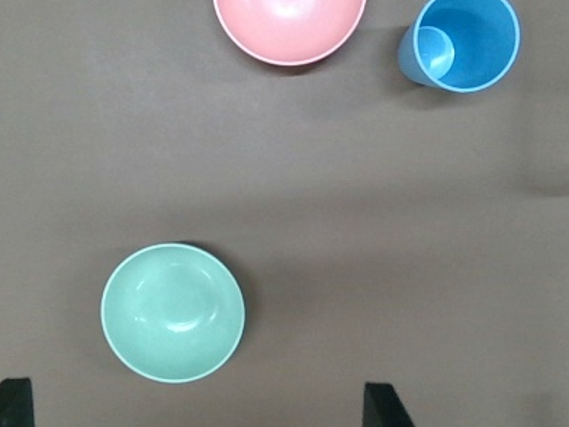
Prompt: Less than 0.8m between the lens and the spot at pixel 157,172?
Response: yes

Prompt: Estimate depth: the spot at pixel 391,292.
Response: 0.588m

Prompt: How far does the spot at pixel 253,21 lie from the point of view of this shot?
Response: 0.523m

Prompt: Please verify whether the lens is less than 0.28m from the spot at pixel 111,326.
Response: no

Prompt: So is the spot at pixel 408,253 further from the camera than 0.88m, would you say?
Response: no

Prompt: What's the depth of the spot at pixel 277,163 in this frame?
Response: 0.562m

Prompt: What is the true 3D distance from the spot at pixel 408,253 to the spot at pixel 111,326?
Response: 0.305m

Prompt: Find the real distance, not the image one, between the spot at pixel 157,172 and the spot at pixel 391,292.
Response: 0.267m

